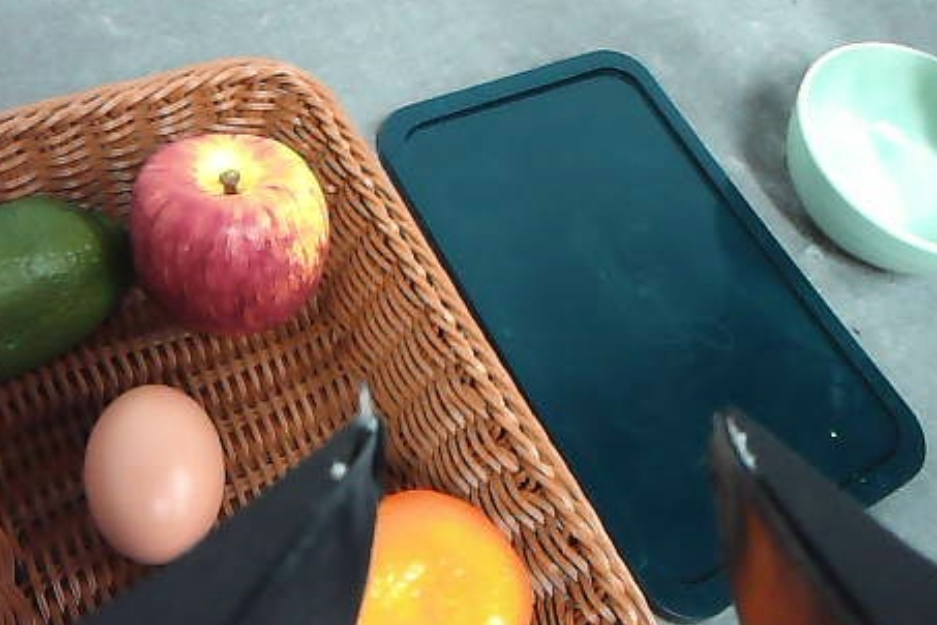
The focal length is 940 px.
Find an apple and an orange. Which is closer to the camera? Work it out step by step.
Apple: at (228, 230), depth ≈ 32.9 cm
Orange: at (435, 607), depth ≈ 28.6 cm
Compare the depths: 28.6 < 32.9
Answer: orange
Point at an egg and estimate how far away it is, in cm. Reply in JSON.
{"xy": [154, 470], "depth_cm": 30.4}
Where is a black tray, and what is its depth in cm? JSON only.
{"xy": [656, 280], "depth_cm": 45.7}
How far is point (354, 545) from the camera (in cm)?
11.0
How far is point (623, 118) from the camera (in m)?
0.51
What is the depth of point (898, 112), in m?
0.56
